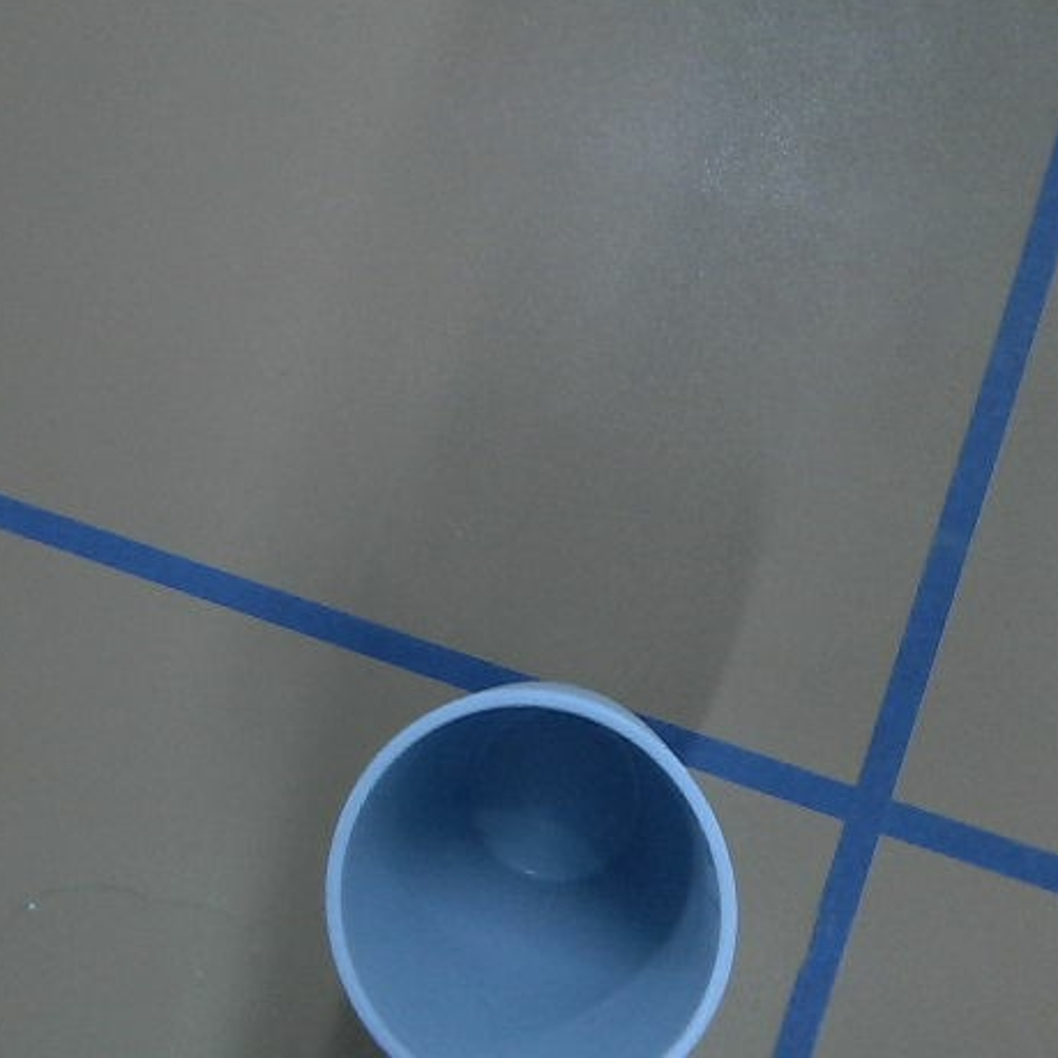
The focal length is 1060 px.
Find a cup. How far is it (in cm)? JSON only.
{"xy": [535, 897], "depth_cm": 29.6}
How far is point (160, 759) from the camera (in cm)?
31.9
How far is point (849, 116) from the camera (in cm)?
31.2
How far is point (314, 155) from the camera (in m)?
0.327
